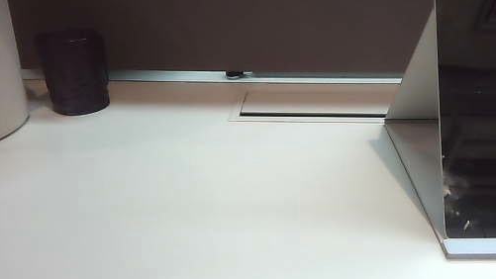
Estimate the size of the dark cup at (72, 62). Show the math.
Actual span ≈ 11.8 cm
Opposite edges: (68, 28), (79, 115)
Span in the image = √((79 − 68)² + (115 − 28)²) = 88 px
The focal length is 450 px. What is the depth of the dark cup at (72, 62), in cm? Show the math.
Distance = focal length × actual span ÷ span in the image = 450 × 11.8 ÷ 88 = 60.3 cm
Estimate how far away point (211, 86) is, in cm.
71.2
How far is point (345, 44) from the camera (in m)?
0.68
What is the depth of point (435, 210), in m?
0.41
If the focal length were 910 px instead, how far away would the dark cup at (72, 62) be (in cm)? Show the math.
Distance = focal length × actual span ÷ span in the image = 910 × 11.8 ÷ 88 = 122.0 cm
